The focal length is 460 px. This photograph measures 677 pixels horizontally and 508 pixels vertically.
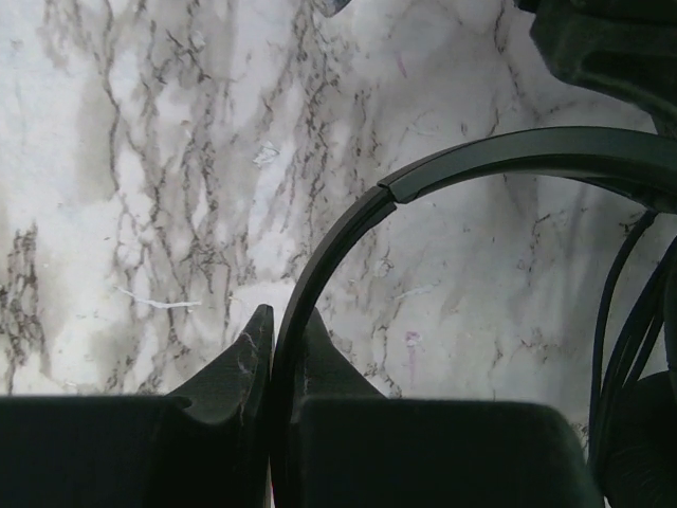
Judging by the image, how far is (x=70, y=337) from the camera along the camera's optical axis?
213 millimetres

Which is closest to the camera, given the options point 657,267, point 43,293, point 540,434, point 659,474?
point 540,434

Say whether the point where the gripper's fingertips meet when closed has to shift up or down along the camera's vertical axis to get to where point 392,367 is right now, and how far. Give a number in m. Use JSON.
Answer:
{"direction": "down", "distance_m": 0.029}

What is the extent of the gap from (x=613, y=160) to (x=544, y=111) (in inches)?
3.74

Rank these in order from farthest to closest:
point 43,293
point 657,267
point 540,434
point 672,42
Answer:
point 43,293 > point 657,267 > point 672,42 > point 540,434

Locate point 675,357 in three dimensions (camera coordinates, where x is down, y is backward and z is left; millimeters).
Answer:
(27, -124, -88)

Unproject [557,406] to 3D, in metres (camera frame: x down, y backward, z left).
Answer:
(0.066, -0.199, -0.094)

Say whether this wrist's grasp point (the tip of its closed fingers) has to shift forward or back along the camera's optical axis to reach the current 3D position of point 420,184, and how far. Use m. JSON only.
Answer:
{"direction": "back", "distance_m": 0.052}

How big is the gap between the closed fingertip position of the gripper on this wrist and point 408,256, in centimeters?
6.9

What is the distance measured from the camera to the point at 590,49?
85mm

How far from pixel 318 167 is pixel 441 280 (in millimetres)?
70

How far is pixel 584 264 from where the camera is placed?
191 millimetres

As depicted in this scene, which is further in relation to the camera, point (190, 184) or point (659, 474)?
point (190, 184)

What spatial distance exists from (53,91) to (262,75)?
9.7cm

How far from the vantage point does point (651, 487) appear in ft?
0.48

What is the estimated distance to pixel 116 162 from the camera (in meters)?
0.20

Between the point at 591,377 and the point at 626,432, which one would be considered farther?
the point at 591,377

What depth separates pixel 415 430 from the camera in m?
0.03

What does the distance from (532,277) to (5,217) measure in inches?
9.45

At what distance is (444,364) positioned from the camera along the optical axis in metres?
0.20

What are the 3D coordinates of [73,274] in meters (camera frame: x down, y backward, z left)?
(0.010, -0.208, 0.125)

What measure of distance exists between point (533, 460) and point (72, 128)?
22.6cm

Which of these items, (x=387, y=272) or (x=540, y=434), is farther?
(x=387, y=272)

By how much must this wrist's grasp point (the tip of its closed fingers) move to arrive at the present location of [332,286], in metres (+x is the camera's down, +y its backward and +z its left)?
(-0.007, -0.052, -0.013)

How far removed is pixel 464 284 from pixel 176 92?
14.8 cm

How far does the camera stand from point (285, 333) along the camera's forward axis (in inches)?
4.11

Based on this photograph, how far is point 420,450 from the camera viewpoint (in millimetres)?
31
